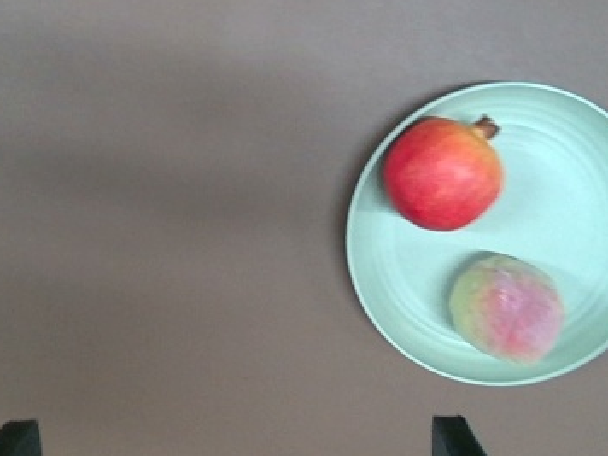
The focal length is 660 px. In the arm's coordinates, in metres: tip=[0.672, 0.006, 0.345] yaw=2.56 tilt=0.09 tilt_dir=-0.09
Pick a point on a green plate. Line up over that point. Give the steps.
Green plate: pixel (578, 210)
Spot straight below the gripper: (298, 195)
Error right in the image ≈ 0.206 m
Error up in the image ≈ -0.012 m
Image right, in the arm's axes = (cos(yaw), sin(yaw)) = (cos(2.56), sin(2.56)) = (-0.836, 0.549)
Image up, in the arm's axes = (-sin(yaw), cos(yaw)) = (-0.549, -0.836)
Move = error right × image right + error up × image up = 0.206 × (-0.836, 0.549) + (-0.012) × (-0.549, -0.836) = (-0.166, 0.123) m
Goal = tip + move = (0.672, 0.006) + (-0.166, 0.123) = (0.506, 0.129) m
Distance to move = √((-0.166)² + 0.123²) = 0.207 m
Lined up already (within 0.02 m)? 0.207 ≥ 0.02, so no
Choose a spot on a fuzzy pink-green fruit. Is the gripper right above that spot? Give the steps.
Fuzzy pink-green fruit: pixel (506, 304)
Spot straight below the gripper: (298, 195)
Error right in the image ≈ 0.140 m
Error up in the image ≈ -0.064 m
Image right, in the arm's axes = (cos(yaw), sin(yaw)) = (cos(2.56), sin(2.56)) = (-0.836, 0.549)
Image up, in the arm's axes = (-sin(yaw), cos(yaw)) = (-0.549, -0.836)
Move = error right × image right + error up × image up = 0.140 × (-0.836, 0.549) + (-0.064) × (-0.549, -0.836) = (-0.082, 0.130) m
Goal = tip + move = (0.672, 0.006) + (-0.082, 0.130) = (0.590, 0.136) m
Distance to move = √((-0.082)² + 0.130²) = 0.154 m
Lined up (within 0.02 m)? 0.154 ≥ 0.02, so no
